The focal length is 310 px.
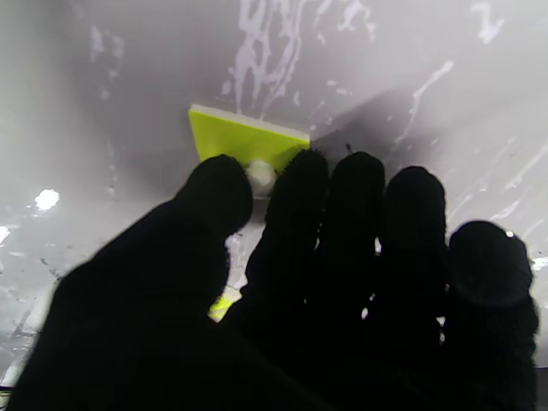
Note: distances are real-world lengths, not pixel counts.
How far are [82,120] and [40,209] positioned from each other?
0.07 metres

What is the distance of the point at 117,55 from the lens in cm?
8.8

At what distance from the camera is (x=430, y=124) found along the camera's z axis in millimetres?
98

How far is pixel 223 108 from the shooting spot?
9.9 centimetres

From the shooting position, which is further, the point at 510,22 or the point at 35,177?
the point at 35,177

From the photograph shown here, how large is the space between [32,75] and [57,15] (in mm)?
24

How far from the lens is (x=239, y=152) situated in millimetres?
110

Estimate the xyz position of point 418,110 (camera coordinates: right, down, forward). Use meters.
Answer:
(0.045, -0.029, 0.094)

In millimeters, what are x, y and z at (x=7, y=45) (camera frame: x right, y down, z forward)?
(-73, -44, 89)

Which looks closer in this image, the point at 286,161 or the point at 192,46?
the point at 192,46

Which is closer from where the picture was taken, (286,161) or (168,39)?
(168,39)

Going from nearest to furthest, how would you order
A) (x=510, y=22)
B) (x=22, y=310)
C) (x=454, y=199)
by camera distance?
(x=510, y=22)
(x=454, y=199)
(x=22, y=310)

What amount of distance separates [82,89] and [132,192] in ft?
0.16

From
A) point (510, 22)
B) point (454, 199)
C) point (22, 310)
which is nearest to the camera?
point (510, 22)

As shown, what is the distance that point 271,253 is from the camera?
0.10 m

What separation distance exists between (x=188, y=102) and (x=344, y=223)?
62 millimetres

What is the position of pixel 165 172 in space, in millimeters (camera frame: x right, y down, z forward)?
(-42, -13, 126)

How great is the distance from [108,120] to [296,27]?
70 mm

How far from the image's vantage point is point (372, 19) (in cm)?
7.5

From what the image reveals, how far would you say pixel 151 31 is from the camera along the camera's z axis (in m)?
0.08

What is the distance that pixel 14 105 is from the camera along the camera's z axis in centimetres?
10.5

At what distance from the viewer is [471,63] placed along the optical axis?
0.08 m
